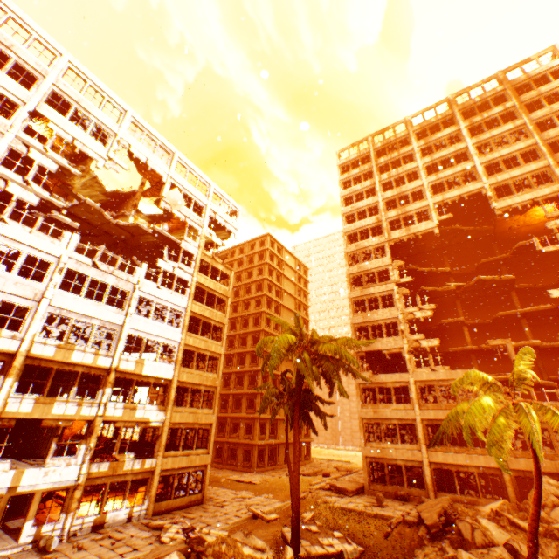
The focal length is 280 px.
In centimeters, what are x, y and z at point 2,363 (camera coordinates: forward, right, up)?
(1977, -1961, -596)

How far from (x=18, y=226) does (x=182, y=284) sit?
44.4 feet

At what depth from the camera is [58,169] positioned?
746 inches

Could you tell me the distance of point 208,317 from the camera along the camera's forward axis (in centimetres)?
2695

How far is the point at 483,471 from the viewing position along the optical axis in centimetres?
2009

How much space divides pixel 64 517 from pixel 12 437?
12.7 m

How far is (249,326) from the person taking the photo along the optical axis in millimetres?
45344

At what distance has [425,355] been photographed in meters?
30.6

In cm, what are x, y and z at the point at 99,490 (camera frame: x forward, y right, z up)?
(2364, -1526, -1784)

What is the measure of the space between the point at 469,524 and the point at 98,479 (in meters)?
20.5

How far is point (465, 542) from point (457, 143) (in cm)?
3543

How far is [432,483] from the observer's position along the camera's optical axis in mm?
21344

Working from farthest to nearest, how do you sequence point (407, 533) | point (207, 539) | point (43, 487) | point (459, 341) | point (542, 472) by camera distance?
point (459, 341) > point (542, 472) > point (407, 533) > point (43, 487) > point (207, 539)

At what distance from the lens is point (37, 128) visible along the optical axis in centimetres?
1997

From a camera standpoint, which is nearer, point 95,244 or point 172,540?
point 172,540

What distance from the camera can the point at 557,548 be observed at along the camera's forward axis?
1280 centimetres

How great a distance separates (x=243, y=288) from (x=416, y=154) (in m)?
32.4

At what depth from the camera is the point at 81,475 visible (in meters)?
15.9

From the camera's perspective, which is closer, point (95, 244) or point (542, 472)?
point (542, 472)

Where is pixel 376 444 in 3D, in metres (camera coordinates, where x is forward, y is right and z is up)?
(24.41, 8.50, -14.38)

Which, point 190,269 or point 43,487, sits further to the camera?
point 190,269

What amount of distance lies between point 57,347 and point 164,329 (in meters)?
7.20

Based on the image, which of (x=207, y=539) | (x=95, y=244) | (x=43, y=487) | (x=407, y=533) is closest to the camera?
(x=207, y=539)
